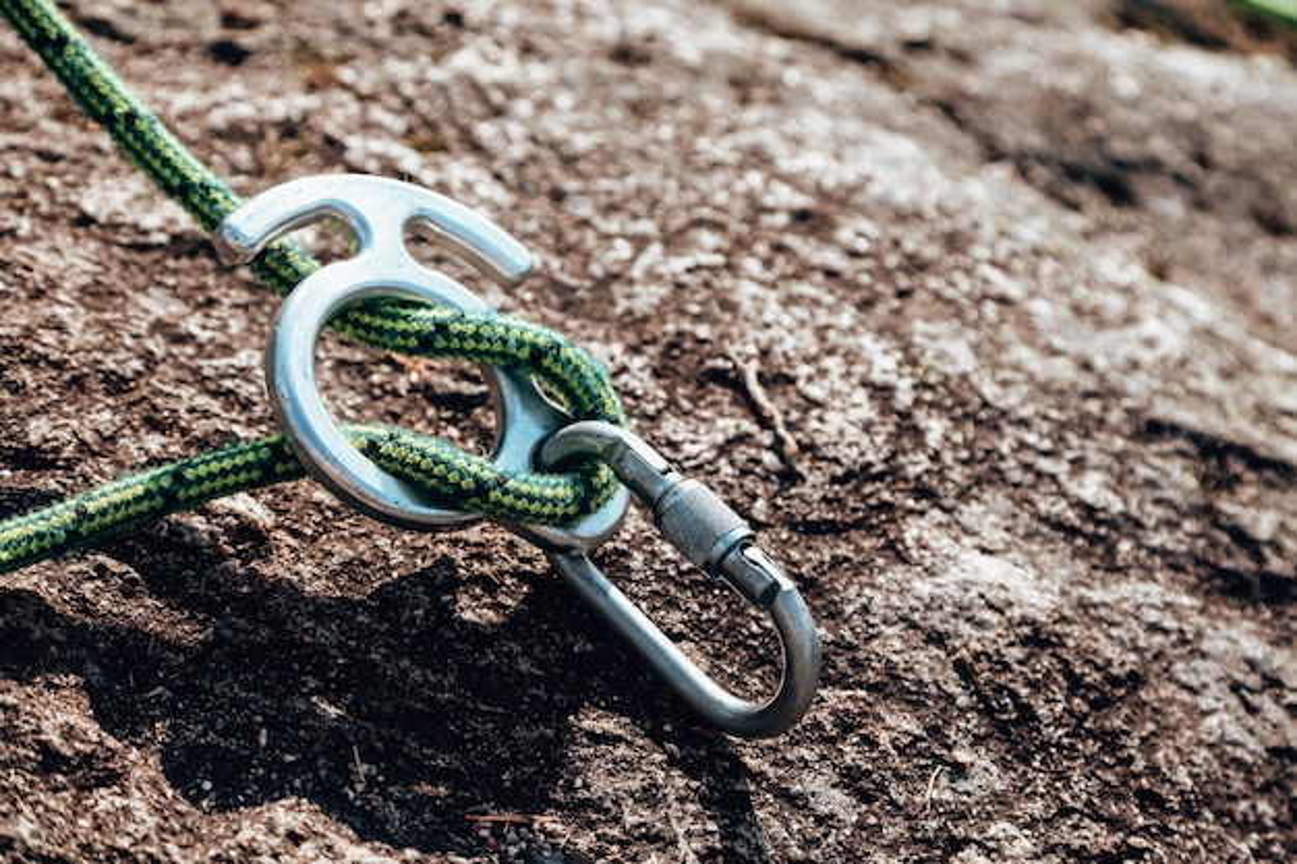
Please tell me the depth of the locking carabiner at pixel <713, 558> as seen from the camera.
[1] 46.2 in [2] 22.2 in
2
